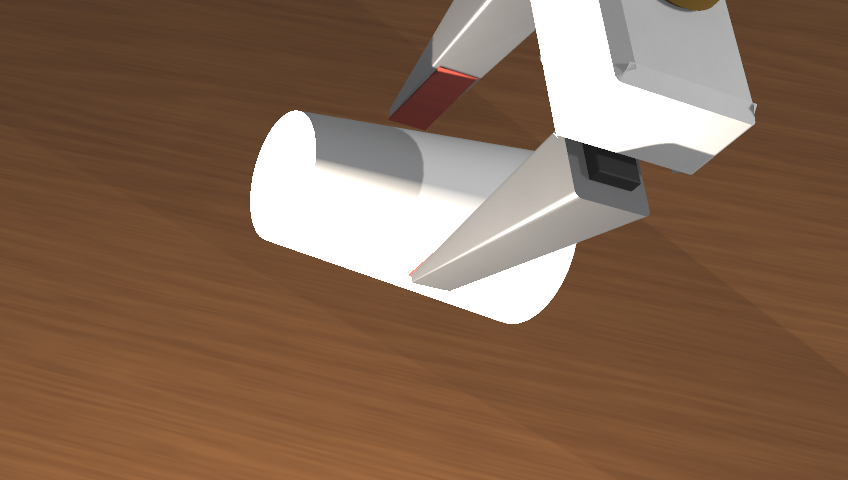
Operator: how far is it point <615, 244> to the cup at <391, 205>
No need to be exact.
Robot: 605 mm.
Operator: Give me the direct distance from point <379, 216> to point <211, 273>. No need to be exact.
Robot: 589 mm.
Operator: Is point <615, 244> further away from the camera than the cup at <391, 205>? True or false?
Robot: True.
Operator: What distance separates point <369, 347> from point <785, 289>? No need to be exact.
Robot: 290 mm.
